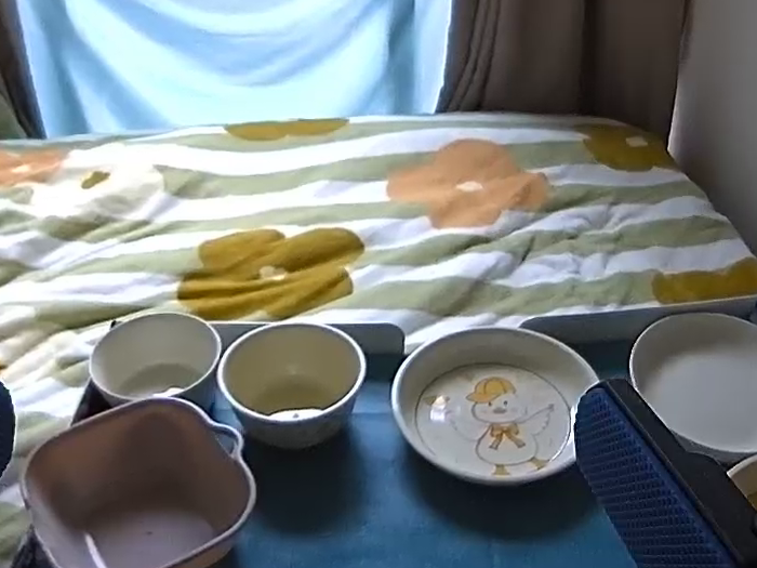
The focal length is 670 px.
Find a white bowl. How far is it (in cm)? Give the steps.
Location: (156, 361)
Endpoints: (89, 359), (218, 358)
Apparent size = √((218 - 89)² + (359 - 358)²) = 129 px
Actual size ≈ 11.1 cm
Distance = focal length × actual size / apparent size = 670 × 11.1 / 129 = 57.7 cm
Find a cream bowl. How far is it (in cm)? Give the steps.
Location: (291, 384)
Endpoints: (218, 386), (361, 386)
Apparent size = 361 - 218 = 143 px
Actual size ≈ 11.3 cm
Distance = focal length × actual size / apparent size = 670 × 11.3 / 143 = 52.9 cm
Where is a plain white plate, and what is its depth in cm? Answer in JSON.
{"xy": [719, 384], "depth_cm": 49.6}
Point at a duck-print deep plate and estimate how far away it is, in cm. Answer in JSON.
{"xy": [494, 407], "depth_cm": 51.8}
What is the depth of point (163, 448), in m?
0.473
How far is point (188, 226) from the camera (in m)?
1.160
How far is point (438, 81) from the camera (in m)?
1.608
